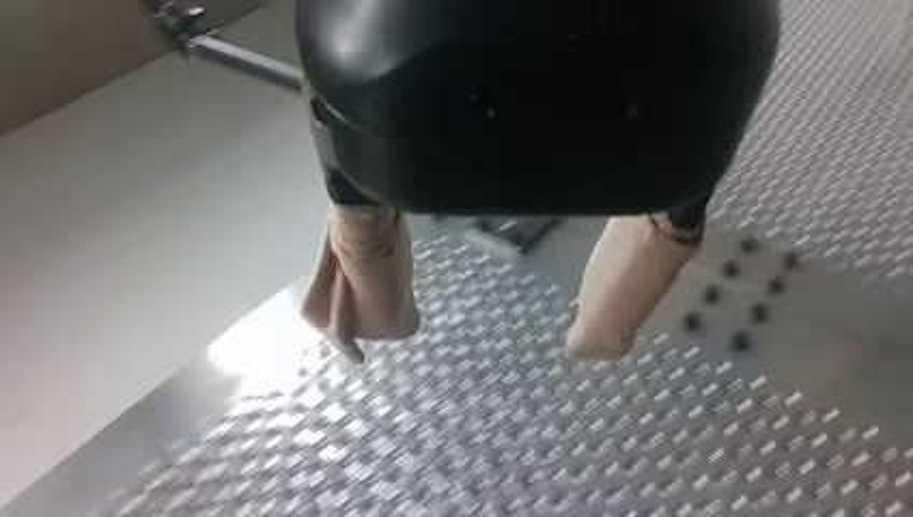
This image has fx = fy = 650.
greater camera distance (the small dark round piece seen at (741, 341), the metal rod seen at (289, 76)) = metal rod
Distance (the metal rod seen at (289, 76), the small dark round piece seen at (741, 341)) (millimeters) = 657
